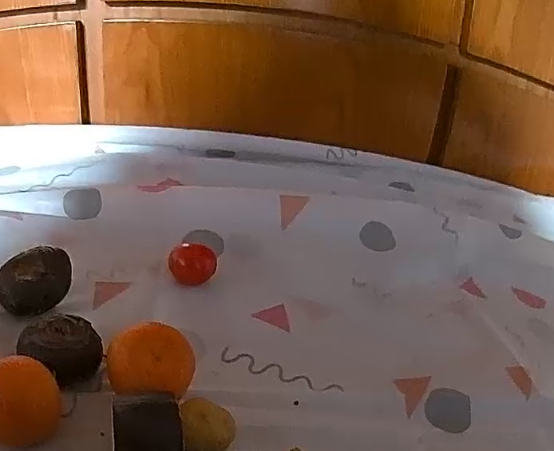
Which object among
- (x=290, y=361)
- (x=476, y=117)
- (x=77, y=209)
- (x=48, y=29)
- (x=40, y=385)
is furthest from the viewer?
(x=476, y=117)

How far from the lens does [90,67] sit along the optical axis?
47.8 cm

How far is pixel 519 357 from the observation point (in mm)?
307

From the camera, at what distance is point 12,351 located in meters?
0.222

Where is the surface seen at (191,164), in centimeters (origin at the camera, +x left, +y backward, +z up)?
(7.9, -46.9, 6.0)

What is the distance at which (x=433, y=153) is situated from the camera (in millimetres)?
553

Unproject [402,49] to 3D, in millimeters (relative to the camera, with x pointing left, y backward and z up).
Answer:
(-142, -499, 194)

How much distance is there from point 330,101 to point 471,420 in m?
0.364

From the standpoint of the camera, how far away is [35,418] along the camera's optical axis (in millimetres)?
168

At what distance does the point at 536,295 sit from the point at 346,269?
189 millimetres

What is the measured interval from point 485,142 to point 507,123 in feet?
0.128

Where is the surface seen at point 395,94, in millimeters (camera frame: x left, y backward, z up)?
(-134, -521, 147)

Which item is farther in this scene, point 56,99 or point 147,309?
point 56,99

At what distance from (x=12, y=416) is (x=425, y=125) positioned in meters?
0.503

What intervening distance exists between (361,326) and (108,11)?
0.389m

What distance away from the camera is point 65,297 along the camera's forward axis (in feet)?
0.907

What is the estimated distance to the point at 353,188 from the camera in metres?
0.482

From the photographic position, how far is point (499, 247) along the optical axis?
40.6cm

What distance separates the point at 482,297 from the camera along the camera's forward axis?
0.369 metres

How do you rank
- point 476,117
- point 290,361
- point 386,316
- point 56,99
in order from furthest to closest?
point 476,117 → point 56,99 → point 386,316 → point 290,361

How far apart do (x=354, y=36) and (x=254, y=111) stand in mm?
137

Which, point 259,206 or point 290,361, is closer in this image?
point 290,361

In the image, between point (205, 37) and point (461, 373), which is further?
point (205, 37)
